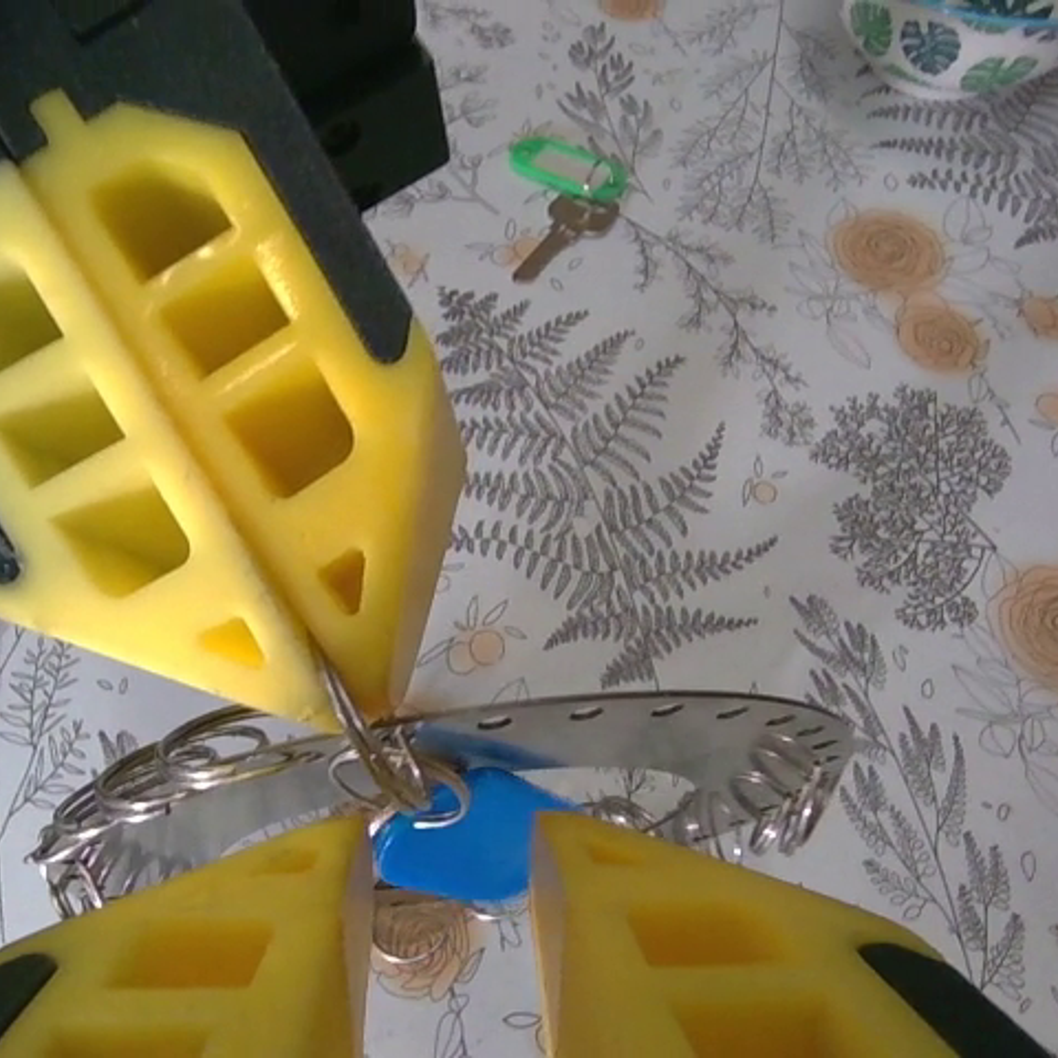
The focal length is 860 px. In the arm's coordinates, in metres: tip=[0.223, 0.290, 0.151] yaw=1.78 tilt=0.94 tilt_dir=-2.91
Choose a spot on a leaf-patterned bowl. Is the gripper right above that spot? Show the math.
Leaf-patterned bowl: pixel (935, 49)
Going straight down, the gripper lands at: (465, 938)
Gap right in the image ≈ 0.177 m
Gap up in the image ≈ 0.281 m
Image right, in the arm's axes = (cos(yaw), sin(yaw)) = (cos(1.78), sin(1.78)) = (-0.208, 0.978)
Image up, in the arm's axes = (-sin(yaw), cos(yaw)) = (-0.978, -0.208)
Move = gap right × image right + gap up × image up = 0.177 × (-0.208, 0.978) + 0.281 × (-0.978, -0.208) = (-0.312, 0.115) m
New position = tip + move = (0.223, 0.290) + (-0.312, 0.115) = (-0.089, 0.405) m
Distance to move = √((-0.312)² + 0.115²) = 0.333 m
Lined up (within 0.02 m)? 0.333 ≥ 0.02, so no
